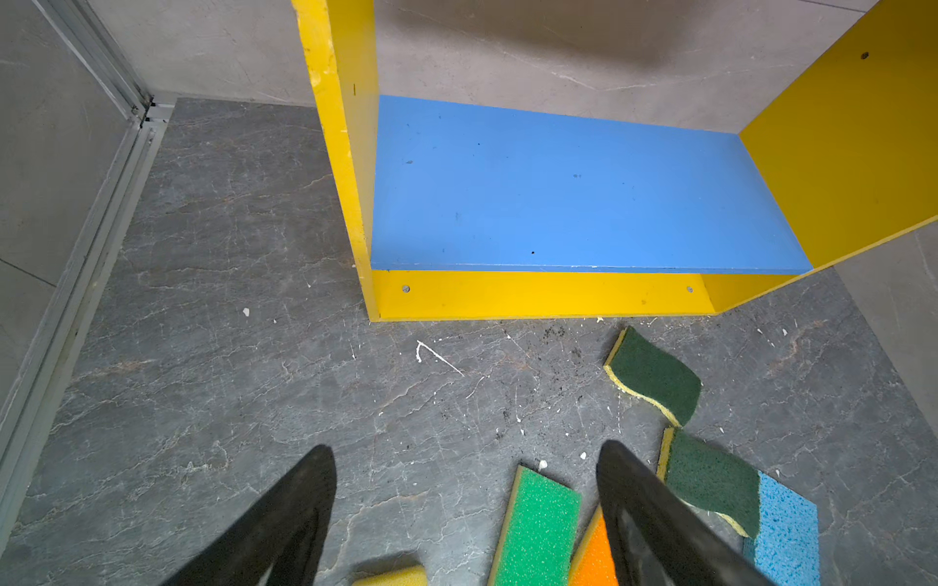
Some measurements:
The gripper should point straight at the blue board seen at (506, 190). How far must it move in each in-plane direction? I need it in cm. Count left and down as positive. [-4.4, -1.1]
The gripper should point straight at the dark-green sponge seen at (705, 474). How far must it move in each in-plane direction? I need it in cm. Use signs: + is left and down. [-27.5, 27.1]
How far into the scene is the dark-green sponge seen at (705, 474), counting from the camera? I need it in cm. 37.8
The blue board seen at (506, 190): how far in front of the fingers, along the direction the hand points? I need it in cm. 28.2
Relative to the hand, does the green sponge seen at (643, 369) fall on the left or right? right
How far ahead along the tool axis is the green sponge seen at (643, 369) from the TCP? I need it in cm. 26.0
